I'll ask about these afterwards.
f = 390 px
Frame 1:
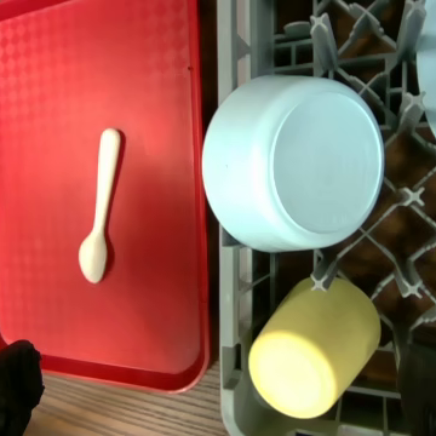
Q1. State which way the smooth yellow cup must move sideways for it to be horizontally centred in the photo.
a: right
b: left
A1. b

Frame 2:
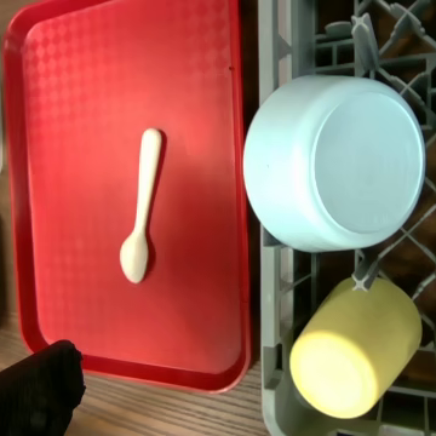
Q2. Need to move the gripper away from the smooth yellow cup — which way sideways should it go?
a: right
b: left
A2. b

